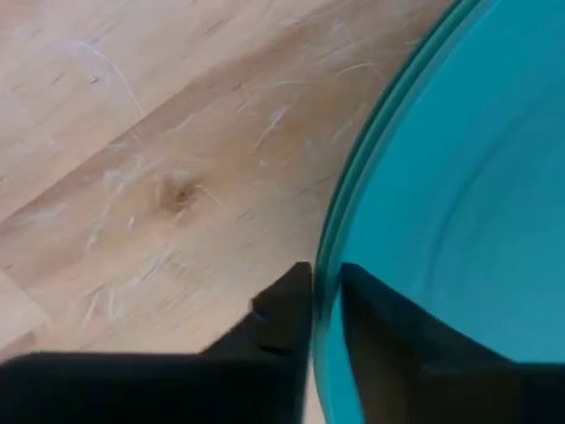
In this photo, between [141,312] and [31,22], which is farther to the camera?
[141,312]

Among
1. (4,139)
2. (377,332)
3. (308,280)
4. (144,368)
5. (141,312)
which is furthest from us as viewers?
(141,312)

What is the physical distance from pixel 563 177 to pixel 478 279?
0.148 ft

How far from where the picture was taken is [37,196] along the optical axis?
0.143 meters

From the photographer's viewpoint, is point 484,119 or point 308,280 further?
point 484,119

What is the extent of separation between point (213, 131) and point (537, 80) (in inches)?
4.10

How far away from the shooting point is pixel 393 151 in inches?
4.32

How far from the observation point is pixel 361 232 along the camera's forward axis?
0.378 feet

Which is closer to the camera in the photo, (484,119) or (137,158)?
(484,119)

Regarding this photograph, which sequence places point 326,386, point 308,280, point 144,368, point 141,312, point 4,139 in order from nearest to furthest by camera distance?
1. point 144,368
2. point 308,280
3. point 326,386
4. point 4,139
5. point 141,312

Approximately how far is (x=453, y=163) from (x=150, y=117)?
103 mm

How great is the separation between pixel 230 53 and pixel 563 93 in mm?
107

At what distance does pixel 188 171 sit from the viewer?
140mm

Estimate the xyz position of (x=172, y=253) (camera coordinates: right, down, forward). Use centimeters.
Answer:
(-4.4, 1.7, 15.2)

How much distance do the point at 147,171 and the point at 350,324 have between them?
93mm

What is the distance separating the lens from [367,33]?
12.5 cm

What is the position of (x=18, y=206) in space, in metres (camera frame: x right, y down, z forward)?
(-0.102, -0.002, 0.144)

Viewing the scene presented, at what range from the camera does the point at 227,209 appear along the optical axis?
146 mm

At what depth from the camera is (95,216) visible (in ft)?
0.479

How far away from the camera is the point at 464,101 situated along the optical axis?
111 mm

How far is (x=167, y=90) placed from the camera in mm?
130

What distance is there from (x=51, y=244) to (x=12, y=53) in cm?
7.0

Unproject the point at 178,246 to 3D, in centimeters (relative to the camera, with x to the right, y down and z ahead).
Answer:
(-4.1, 1.4, 15.1)
